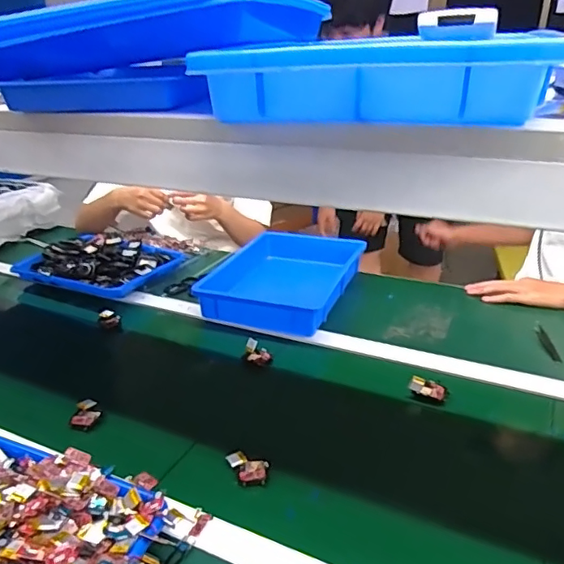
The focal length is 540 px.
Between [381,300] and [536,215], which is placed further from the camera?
[381,300]

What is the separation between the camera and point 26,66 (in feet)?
1.758

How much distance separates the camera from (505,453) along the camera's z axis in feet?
4.067

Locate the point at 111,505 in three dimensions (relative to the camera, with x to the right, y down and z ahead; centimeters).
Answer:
(-17.9, 23.4, 53.7)

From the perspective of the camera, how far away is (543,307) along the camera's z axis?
3.179 feet

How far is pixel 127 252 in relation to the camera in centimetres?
115.1

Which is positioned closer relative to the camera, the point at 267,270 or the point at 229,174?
the point at 229,174

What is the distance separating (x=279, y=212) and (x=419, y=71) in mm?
2345

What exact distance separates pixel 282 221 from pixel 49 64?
2.129 m

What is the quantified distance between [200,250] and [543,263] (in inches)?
28.72

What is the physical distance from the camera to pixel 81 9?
0.360m

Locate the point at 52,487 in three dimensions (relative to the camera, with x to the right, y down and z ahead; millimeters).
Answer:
(-244, 218, 542)

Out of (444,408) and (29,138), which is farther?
(444,408)

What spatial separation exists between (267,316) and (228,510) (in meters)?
0.381

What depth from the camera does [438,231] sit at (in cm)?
150.3

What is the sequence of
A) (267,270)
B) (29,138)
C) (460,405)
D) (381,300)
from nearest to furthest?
1. (29,138)
2. (460,405)
3. (381,300)
4. (267,270)

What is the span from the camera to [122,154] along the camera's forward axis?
439 millimetres

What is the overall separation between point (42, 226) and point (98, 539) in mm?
1079

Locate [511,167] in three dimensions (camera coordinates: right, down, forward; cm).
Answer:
(13.1, -6.5, 32.4)

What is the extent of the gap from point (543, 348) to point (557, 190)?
2.056ft

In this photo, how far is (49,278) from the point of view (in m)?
1.077

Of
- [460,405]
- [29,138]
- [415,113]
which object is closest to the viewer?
[415,113]

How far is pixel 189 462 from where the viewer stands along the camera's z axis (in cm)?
64.2
